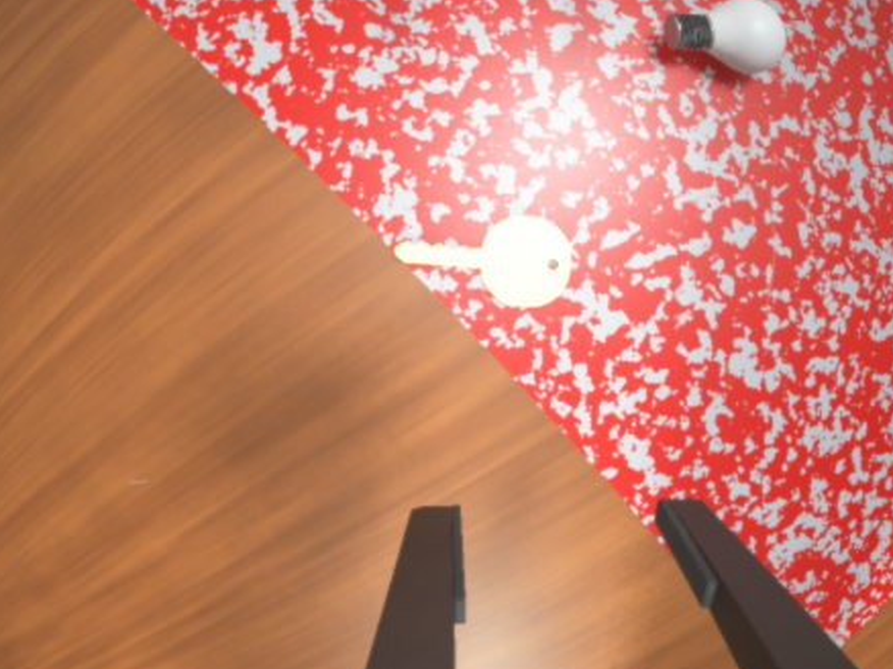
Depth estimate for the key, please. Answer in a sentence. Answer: I'd say 6.6 in.
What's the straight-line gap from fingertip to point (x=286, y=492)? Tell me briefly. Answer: Around 4.6 in, I'd say.
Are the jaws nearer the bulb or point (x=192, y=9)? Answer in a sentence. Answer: The bulb is closer.
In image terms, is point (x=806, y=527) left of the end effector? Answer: No
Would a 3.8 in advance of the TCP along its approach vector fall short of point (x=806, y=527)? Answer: No
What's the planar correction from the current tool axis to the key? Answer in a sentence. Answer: 0.1 in left and 1.3 in up should do it.
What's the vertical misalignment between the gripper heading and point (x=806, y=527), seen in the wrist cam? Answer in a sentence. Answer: Nudge it 2.3 in down.
